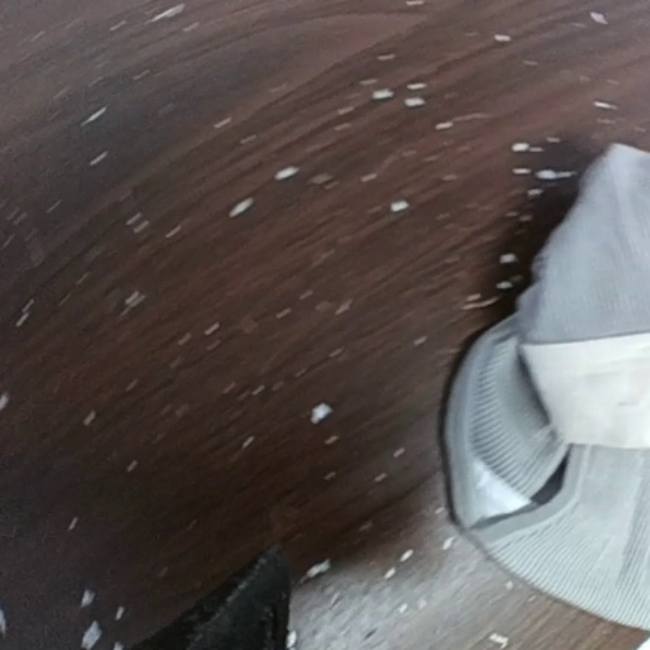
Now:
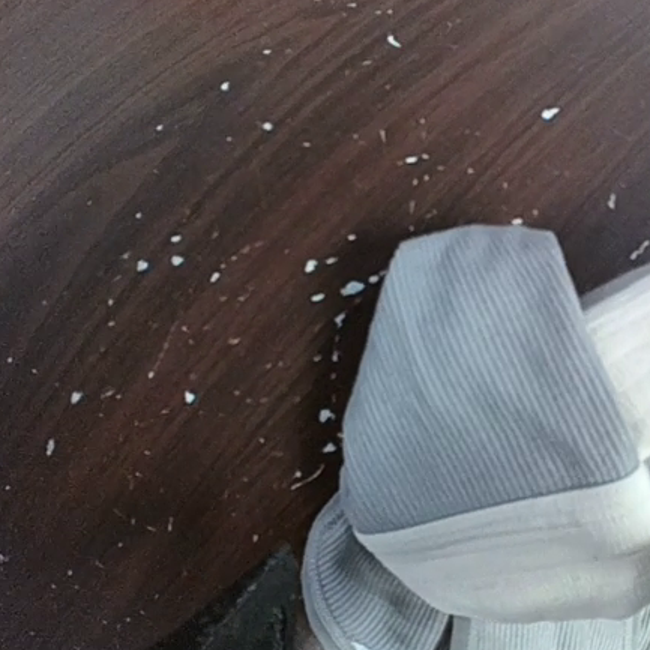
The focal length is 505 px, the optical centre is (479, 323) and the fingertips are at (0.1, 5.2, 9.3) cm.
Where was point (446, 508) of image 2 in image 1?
[619, 328]
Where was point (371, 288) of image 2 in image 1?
[560, 180]
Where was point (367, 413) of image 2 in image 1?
[574, 243]
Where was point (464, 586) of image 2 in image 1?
[609, 401]
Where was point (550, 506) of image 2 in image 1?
out of view
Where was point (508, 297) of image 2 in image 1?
out of view
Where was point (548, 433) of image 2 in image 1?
out of view
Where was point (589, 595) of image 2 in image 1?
out of view
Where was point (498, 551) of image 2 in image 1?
out of view
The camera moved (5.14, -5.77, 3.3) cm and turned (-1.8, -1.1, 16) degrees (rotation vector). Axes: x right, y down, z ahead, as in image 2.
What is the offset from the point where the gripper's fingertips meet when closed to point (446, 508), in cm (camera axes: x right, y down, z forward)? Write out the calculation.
In image 1: (619, 328)
Lens distortion: small
Corrected for the turn = (619, 328) rotated by (1.8, 1.1, -16) degrees = (623, 272)
Shift in y = 272 - 508 = -236 px
Pixels from centre = 272 - 323 = -51 px
Depth = (focal length * move down - pixels from centre * move ahead) / shift = (505 * (-5.77) - (-51) * 3.3) / (-236) = (-2913.85 - (-168.3)) / (-236) = -2745.55 / (-236) = 11.6 cm
Right of the camera ~ -0.8 cm
Down from the camera ~ 4.4 cm
Offset = (right, down, depth) - fingertips = (-0.8, 4.4, 11.6) - (0.1, 5.2, 9.3) = (-0.9, -0.8, 2.3) cm
Would the fingertips close on that exact spot? no
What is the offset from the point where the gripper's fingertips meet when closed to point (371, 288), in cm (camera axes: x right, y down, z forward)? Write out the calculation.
In image 1: (560, 180)
Lens distortion: small
Corrected for the turn = (560, 180) rotated by (1.8, 1.1, -16) degrees = (525, 144)
Shift in x = 525 - 371 = 154 px
Pixels from centre = 525 - 479 = 46 px
Depth = (focal length * move right - pixels from centre * move ahead) / shift = (505 * 5.14 - 46 * 3.3) / 154 = (2595.7 - 151.8) / 154 = 2443.9 / 154 = 15.9 cm
Right of the camera = (x - centre x) * depth / focal length = (371 - 479) * 15.9 / 505 = -3.4 cm
Down from the camera = (y - centre y) * depth / focal length = (288 - 323) * 15.9 / 505 = -1.1 cm
Offset = (right, down, depth) - fingertips = (-3.4, -1.1, 15.9) - (0.1, 5.2, 9.3) = (-3.5, -6.3, 6.6) cm
Would the fingertips close on that exact spot? no
